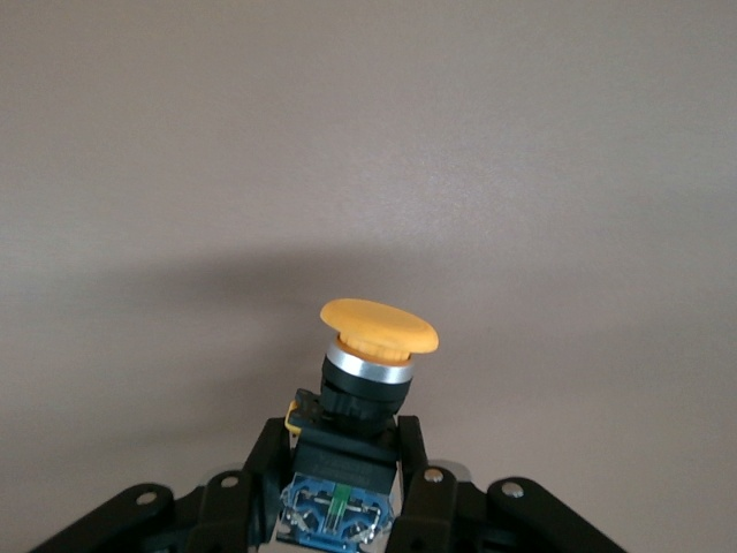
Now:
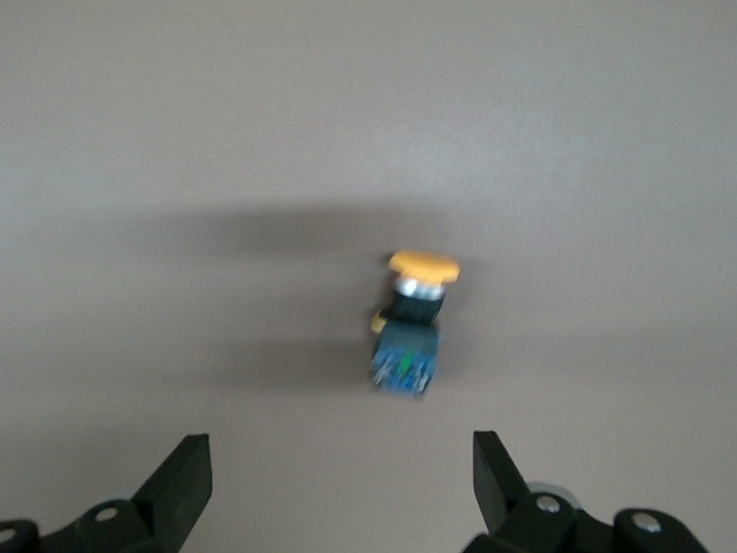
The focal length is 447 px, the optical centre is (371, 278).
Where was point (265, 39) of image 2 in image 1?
[168, 44]
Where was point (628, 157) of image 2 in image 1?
[575, 143]
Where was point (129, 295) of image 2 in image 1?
[27, 347]
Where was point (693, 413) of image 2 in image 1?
[683, 416]
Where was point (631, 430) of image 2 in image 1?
[620, 444]
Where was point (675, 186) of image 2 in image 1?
[628, 170]
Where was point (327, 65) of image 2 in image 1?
[240, 67]
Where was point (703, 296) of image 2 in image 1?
[674, 286]
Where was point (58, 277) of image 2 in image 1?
out of view
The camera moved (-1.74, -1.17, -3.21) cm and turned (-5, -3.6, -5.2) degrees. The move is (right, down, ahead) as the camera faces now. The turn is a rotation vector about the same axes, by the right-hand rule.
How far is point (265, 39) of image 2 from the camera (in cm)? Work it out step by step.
Same point in image 1: (168, 44)
Lens distortion: small
With the camera's turn undone = (168, 44) rotated by (5, 3.6, 5.2) degrees = (215, -18)
Parallax in y = -18 - 39 = -57 px
Pixels from centre = -18 - 278 = -296 px
Depth = (focal length · move down - pixels from centre · move ahead) / parallax = (447 · (-1.17) - (-296) · (-3.21)) / (-57) = (-522.99 - 950.16) / (-57) = -1473.15 / (-57) = 25.8 cm
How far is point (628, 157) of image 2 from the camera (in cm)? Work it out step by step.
Same point in image 1: (575, 143)
Lens distortion: small
With the camera's turn undone = (575, 143) rotated by (5, 3.6, 5.2) degrees = (631, 116)
Parallax in y = 116 - 157 = -41 px
Pixels from centre = 116 - 278 = -162 px
Depth = (focal length · move down - pixels from centre · move ahead) / parallax = (447 · (-1.17) - (-162) · (-3.21)) / (-41) = (-522.99 - 520.02) / (-41) = -1043.01 / (-41) = 25.4 cm
